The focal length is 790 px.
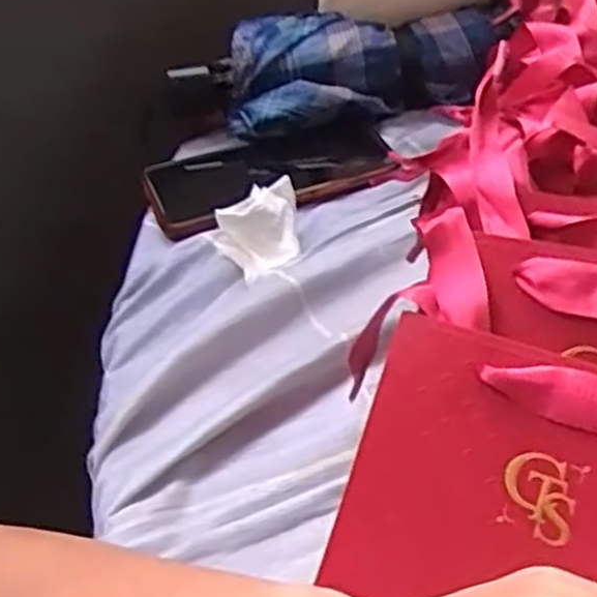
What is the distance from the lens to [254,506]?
354 millimetres

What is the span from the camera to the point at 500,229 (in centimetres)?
31.6

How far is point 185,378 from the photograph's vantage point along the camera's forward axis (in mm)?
404

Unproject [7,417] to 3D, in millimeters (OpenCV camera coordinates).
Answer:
(-383, 157, 1060)

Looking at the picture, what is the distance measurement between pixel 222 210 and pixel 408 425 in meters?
0.212

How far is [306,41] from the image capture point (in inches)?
21.73

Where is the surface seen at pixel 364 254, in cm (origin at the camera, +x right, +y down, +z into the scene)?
(3.9, -2.6, 46.6)

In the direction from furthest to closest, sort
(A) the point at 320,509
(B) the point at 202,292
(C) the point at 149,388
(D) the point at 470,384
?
(B) the point at 202,292
(C) the point at 149,388
(A) the point at 320,509
(D) the point at 470,384

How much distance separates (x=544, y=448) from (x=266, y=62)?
0.359 meters

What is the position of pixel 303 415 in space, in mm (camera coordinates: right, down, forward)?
(3, 57, 386)

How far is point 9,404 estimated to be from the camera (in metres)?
1.053

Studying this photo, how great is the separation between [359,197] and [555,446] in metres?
0.268

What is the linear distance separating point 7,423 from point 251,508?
2.626ft

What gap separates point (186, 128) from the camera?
61.5 centimetres

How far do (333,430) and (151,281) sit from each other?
5.79 inches

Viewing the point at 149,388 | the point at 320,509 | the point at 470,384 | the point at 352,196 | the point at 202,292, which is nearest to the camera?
the point at 470,384

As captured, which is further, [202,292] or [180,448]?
[202,292]

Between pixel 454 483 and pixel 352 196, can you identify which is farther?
pixel 352 196

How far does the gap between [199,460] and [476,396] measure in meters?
0.138

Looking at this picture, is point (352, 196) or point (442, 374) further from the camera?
point (352, 196)

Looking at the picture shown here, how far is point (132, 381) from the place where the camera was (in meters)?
0.405

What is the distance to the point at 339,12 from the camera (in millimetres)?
581

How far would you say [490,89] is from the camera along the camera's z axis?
34.7 cm
